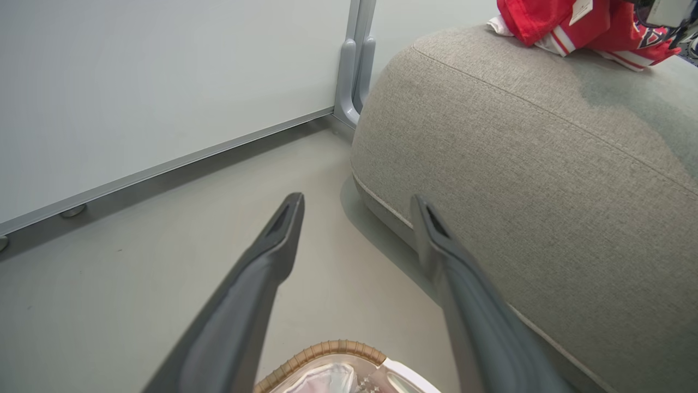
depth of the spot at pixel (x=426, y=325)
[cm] About 41.0 centimeters
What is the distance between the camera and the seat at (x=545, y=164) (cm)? About 24.9 centimeters
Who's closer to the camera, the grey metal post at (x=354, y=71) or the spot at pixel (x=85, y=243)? The spot at pixel (x=85, y=243)
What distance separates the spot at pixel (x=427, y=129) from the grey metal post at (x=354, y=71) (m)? About 0.403 meters
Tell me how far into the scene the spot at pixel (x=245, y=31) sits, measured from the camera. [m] About 0.411 meters
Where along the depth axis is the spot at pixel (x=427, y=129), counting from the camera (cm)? About 31.4 centimeters
